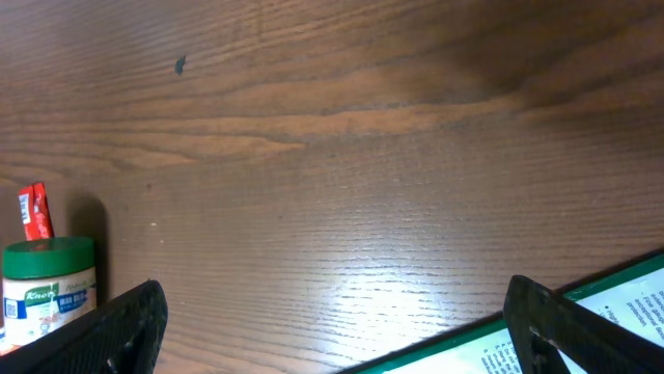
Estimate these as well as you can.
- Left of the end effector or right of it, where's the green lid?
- Left
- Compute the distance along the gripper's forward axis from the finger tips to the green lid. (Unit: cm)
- 16.9 cm
